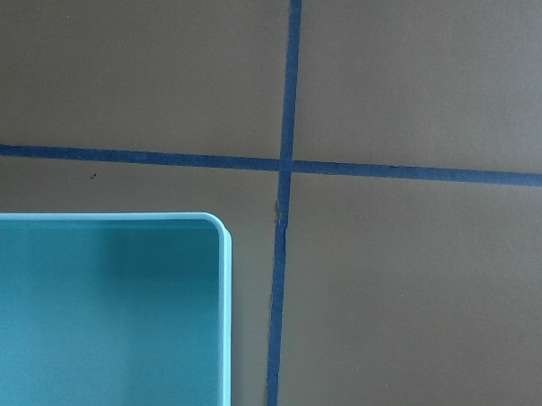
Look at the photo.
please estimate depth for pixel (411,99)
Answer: Measured from the camera, pixel (411,99) is 13.8in away.
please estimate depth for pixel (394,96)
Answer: Measured from the camera, pixel (394,96) is 13.8in away.
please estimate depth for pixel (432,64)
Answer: Measured from the camera, pixel (432,64) is 13.8in away.
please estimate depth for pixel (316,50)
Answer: Measured from the camera, pixel (316,50) is 13.9in away.
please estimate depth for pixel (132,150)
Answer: Measured from the camera, pixel (132,150) is 13.9in away.
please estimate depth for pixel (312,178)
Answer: Measured from the camera, pixel (312,178) is 13.7in away.
